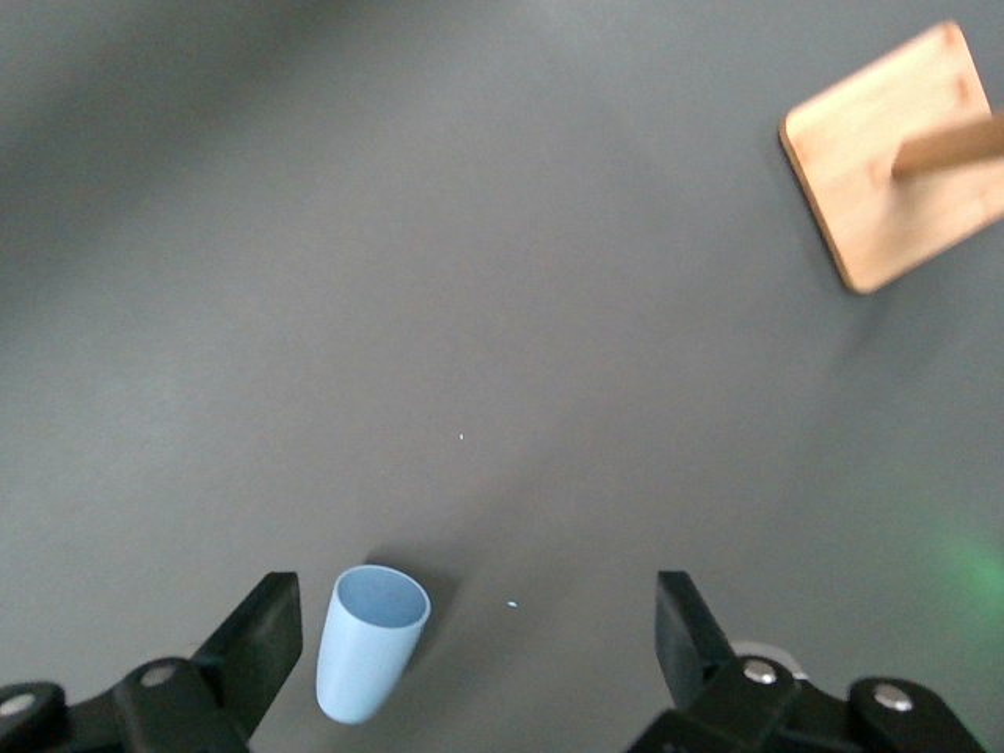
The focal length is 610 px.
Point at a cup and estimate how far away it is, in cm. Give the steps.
Location: (371, 628)
Endpoints: (325, 626), (405, 663)
Span in pixels = √((405 - 325)² + (663 - 626)²) = 88 px
Real span ≈ 6.7 cm
Distance from the camera = focal length · real span / span in pixels = 610 · 6.7 / 88 = 46.4 cm
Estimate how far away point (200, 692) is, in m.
0.102
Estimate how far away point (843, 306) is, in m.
0.522
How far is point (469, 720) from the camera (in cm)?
56.5
